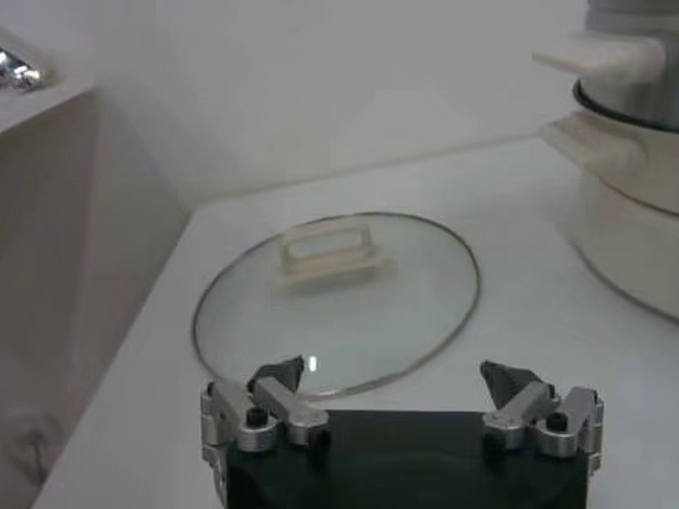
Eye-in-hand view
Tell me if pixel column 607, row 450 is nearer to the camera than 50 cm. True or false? true
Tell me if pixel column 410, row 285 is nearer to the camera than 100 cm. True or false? true
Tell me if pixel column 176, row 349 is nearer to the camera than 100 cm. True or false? true
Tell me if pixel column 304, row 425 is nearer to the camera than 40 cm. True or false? true
